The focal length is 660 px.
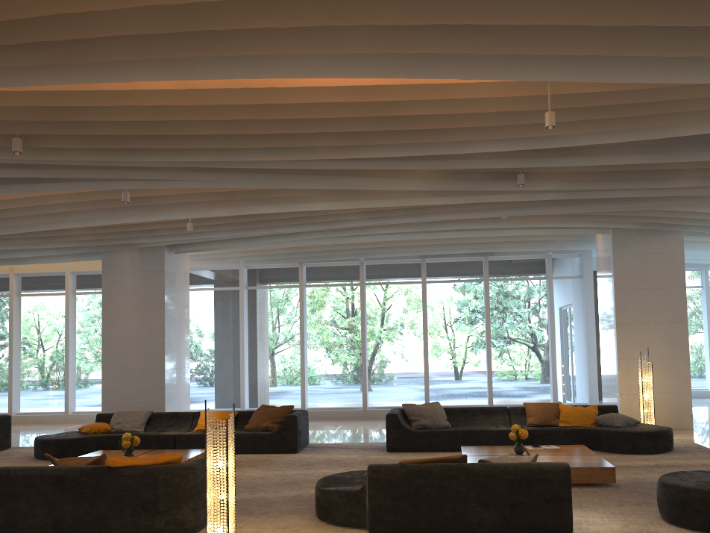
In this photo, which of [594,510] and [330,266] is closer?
[594,510]

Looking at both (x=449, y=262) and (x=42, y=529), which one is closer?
(x=42, y=529)

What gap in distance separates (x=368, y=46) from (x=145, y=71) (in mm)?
1605

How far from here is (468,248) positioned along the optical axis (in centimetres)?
1387

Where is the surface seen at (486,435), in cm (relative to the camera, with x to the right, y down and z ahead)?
(191, 245, 941)

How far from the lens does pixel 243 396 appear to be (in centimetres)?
1481

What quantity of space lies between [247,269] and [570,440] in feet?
28.3

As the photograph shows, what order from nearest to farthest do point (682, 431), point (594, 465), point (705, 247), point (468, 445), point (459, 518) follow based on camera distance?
point (459, 518) → point (594, 465) → point (468, 445) → point (682, 431) → point (705, 247)

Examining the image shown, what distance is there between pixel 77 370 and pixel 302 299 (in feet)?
18.3

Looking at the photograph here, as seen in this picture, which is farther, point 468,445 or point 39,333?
point 39,333

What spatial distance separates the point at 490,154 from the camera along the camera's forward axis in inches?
285

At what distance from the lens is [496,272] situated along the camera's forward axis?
14.6 metres

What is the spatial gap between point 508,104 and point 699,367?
47.0ft

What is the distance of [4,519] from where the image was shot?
227 inches

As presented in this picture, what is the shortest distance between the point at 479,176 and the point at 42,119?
475cm

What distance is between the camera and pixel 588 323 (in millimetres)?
14014

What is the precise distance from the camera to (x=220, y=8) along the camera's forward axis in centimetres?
449

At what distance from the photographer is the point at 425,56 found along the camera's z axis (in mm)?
4884

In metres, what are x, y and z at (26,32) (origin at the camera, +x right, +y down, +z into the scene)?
(-2.20, -1.56, 4.65)

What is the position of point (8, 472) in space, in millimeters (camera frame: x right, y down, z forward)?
(-3024, 1804, 5819)

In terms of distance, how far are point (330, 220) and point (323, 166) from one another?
3.35 meters

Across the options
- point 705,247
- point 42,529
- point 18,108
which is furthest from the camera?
point 705,247

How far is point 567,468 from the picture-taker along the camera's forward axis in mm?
5190
